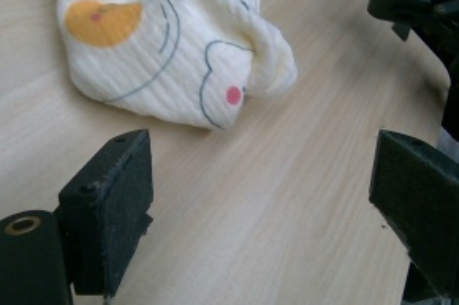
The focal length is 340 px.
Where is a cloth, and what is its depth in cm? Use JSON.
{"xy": [178, 49], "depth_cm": 15.2}
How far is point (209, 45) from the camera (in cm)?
15.7
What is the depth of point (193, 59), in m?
0.15
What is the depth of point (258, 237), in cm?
17.9
